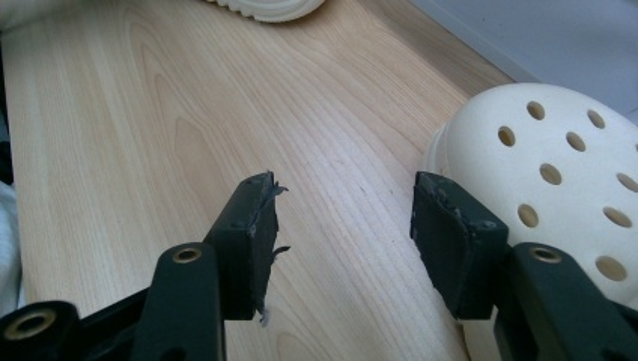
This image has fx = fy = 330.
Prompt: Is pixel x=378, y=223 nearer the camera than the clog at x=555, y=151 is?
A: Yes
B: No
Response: B

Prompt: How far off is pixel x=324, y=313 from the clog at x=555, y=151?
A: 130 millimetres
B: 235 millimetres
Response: A

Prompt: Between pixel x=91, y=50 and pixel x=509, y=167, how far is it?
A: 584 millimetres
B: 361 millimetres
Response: B

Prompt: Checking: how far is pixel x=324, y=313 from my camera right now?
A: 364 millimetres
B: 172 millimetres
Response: B

